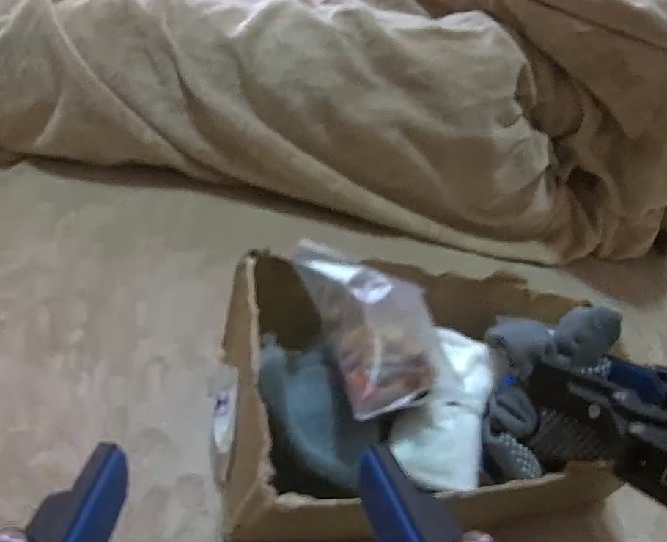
Give me the depth of the grey-blue cloth at (x=309, y=426). Give it in millimeters.
Answer:
160 mm
Find the depth of the crumpled beige duvet at (x=280, y=66). Give it in millimeters.
Answer:
349 mm
In this photo, does the surface at (x=366, y=411) lie less than 100 mm from the point the shot was taken from?
Answer:
nope
Depth reading at the surface at (x=292, y=130) (millimeters)?
Answer:
364 mm
Need depth of the surface at (x=516, y=402) from the camera. Give it in millimeters.
Answer:
200 mm
What's the distance to the grey dotted glove at (x=558, y=337) from the camera position (millimeters)?
Answer:
197 mm
